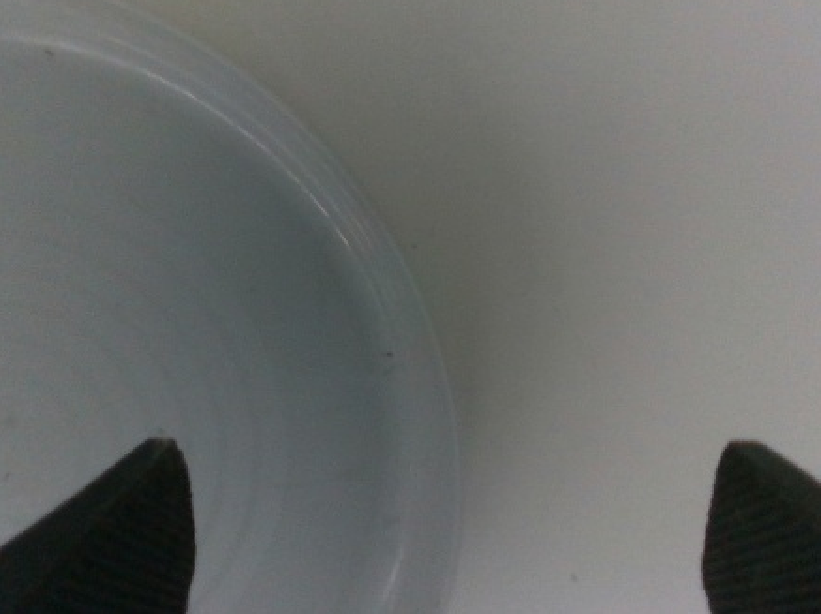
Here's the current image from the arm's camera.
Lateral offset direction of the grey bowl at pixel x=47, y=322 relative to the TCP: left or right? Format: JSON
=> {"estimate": "left"}
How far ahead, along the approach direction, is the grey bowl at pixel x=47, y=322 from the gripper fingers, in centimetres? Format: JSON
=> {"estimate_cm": 6.1}
